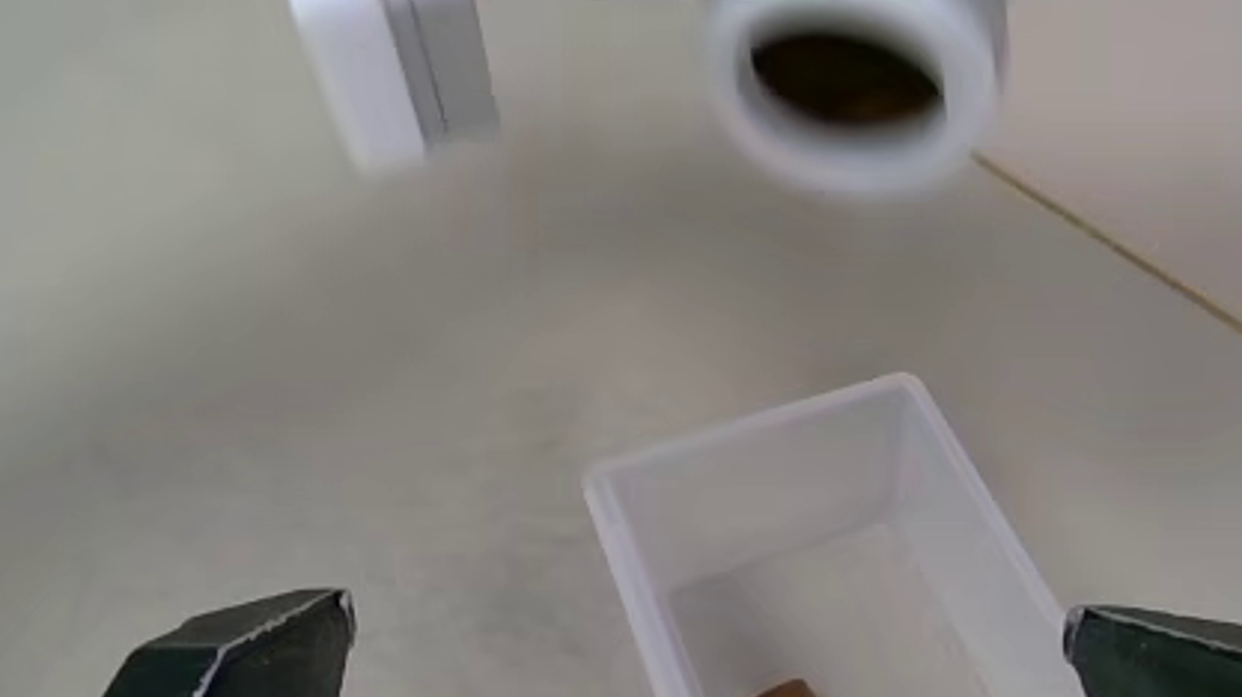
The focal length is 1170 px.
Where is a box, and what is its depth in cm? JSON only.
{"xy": [844, 618], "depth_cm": 26.1}
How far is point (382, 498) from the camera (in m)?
0.30
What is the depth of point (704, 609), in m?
0.27
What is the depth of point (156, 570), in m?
0.29
